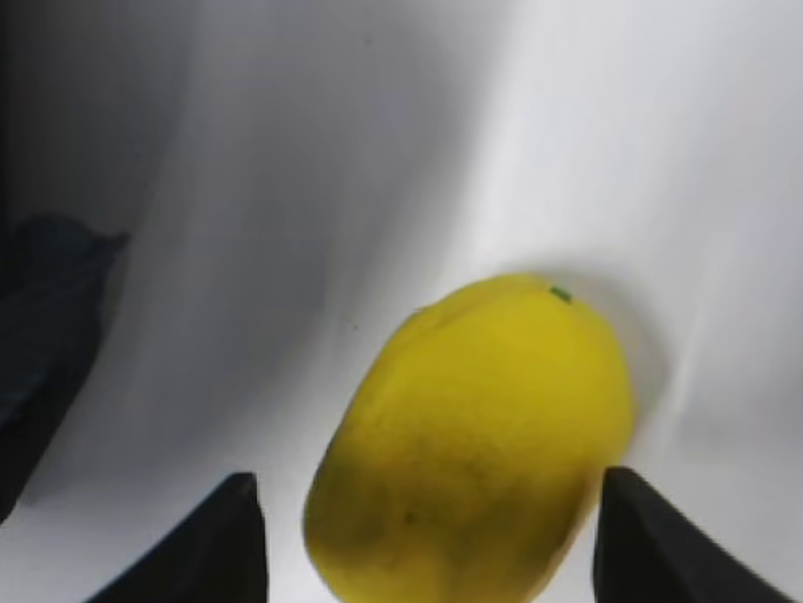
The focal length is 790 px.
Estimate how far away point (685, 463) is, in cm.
15.3
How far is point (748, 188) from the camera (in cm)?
14.2
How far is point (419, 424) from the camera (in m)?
0.122
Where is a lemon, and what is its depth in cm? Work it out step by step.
Location: (487, 421)
Opposite edges: (357, 390), (579, 528)
Size in the image = √((579 − 357)² + (528 − 390)²) = 261 px
Actual size ≈ 4.3 cm
Distance from the camera = focal length × actual size ÷ size in the image = 790 × 4.3 ÷ 261 = 13.0 cm
